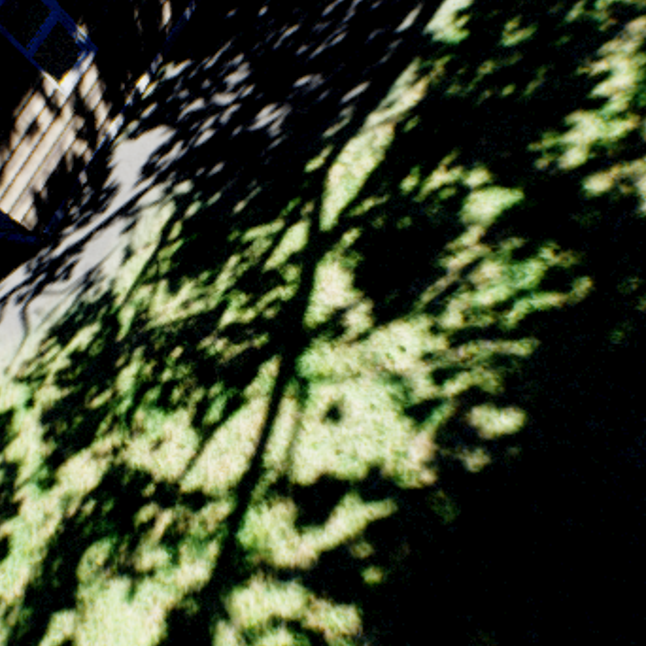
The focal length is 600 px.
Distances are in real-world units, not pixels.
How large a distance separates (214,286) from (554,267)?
3448 millimetres

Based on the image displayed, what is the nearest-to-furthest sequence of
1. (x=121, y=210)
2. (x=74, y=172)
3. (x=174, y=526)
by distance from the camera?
(x=174, y=526), (x=121, y=210), (x=74, y=172)

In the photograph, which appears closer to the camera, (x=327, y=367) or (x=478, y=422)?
(x=478, y=422)

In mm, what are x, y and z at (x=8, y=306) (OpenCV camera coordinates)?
(-4934, -248, 8793)

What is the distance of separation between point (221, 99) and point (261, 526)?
20.7 ft

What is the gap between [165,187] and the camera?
8292 millimetres

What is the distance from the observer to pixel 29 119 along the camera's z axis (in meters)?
8.57

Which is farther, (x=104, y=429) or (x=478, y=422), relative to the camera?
(x=104, y=429)

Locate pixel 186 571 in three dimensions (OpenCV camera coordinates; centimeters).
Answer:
(-119, 213, 510)

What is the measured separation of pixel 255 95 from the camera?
8339 mm

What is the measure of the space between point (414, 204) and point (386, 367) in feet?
5.62

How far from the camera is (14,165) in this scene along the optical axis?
8493 millimetres

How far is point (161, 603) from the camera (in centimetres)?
504

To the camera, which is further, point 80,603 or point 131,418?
point 131,418

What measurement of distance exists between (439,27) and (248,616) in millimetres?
6435

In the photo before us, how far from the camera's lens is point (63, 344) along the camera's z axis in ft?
24.9

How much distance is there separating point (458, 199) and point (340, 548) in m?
3.22

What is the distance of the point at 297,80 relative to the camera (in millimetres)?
8022

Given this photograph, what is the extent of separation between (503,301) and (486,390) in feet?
2.50

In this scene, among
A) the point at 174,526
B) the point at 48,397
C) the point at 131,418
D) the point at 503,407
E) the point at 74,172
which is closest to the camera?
the point at 503,407

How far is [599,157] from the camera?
17.5 ft

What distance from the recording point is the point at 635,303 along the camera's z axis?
461cm

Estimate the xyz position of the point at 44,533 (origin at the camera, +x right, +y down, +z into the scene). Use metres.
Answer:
(-2.96, 2.25, 6.06)
